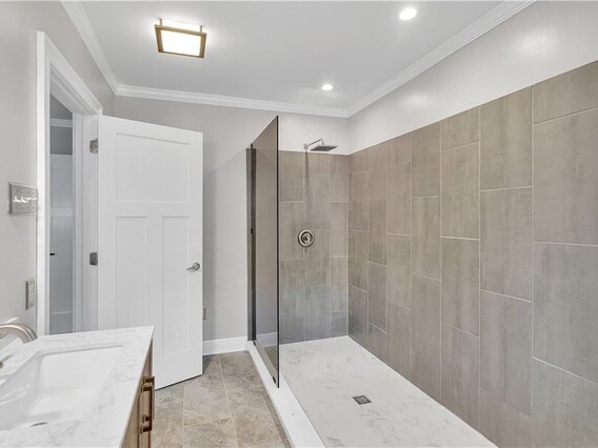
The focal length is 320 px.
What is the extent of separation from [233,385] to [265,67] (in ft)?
8.19

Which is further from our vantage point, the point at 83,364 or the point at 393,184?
the point at 393,184

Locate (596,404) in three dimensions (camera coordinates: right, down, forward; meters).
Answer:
(1.26, 0.76, 1.41)

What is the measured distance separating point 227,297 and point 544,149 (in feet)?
8.69

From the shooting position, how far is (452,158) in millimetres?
2159

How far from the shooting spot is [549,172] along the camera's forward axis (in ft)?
5.22

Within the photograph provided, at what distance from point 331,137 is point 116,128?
208cm

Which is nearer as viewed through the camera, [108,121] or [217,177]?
[108,121]

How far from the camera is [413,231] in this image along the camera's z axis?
2527 mm

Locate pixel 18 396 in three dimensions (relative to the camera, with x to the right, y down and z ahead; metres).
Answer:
(-0.82, 0.51, 0.90)

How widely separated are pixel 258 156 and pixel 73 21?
155 centimetres

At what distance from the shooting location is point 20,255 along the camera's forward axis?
1188mm

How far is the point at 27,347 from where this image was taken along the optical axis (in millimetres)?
1090

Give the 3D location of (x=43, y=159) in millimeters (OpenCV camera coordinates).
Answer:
(-1099, -278, 1326)

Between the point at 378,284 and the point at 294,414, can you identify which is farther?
the point at 378,284

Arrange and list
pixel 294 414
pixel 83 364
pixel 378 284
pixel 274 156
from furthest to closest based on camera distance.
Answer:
1. pixel 378 284
2. pixel 274 156
3. pixel 294 414
4. pixel 83 364

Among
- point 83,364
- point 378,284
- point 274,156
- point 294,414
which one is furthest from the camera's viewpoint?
point 378,284

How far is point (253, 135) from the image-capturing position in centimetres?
319

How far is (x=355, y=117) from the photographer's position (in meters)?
3.39

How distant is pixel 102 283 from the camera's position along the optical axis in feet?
7.08

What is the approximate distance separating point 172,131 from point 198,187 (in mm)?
474

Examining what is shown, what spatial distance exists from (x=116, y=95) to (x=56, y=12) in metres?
1.34

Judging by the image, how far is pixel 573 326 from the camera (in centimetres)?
150
